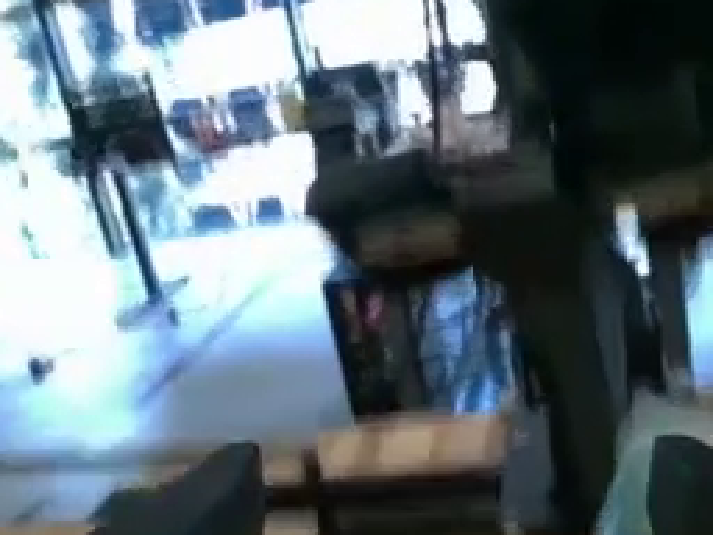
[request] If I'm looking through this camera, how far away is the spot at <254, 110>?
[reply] 15.0ft
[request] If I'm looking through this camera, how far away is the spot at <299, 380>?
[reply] 10.5ft
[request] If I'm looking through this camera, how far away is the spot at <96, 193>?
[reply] 15.6ft
